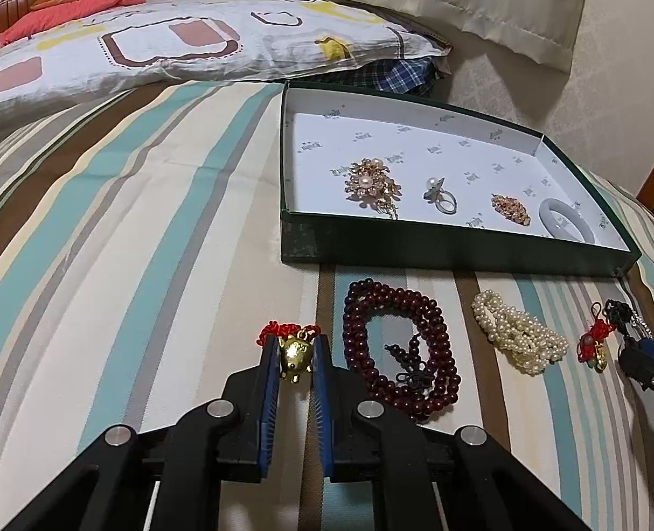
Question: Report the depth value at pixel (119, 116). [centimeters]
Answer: 27.9 centimetres

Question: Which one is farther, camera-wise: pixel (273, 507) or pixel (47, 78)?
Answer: pixel (47, 78)

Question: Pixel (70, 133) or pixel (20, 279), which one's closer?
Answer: pixel (20, 279)

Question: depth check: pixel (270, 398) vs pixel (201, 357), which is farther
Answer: pixel (201, 357)

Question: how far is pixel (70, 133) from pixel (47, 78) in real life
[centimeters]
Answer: 19.9 centimetres

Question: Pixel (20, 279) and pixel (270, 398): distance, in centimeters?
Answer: 17.4 centimetres

